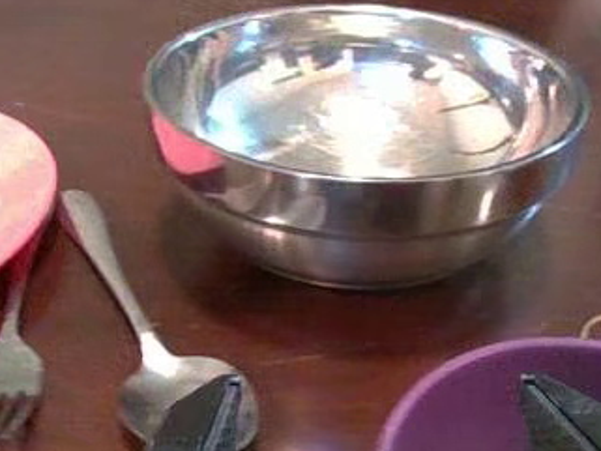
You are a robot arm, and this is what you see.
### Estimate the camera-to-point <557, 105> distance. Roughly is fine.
0.33 metres

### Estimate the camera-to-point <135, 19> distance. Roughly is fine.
0.61 metres

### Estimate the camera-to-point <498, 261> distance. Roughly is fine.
0.34 metres

